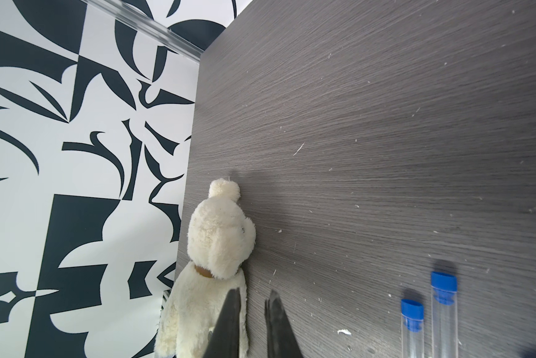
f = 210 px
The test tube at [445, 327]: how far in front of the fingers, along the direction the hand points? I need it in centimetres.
3.8
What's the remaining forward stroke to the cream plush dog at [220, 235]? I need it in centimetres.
15.9
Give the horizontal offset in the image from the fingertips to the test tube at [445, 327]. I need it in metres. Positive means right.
+0.146
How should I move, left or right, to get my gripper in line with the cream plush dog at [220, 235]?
left
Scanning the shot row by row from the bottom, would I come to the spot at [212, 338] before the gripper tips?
yes
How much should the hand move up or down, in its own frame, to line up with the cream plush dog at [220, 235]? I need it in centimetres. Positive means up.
-9.8
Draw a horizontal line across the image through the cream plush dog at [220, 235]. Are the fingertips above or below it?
below
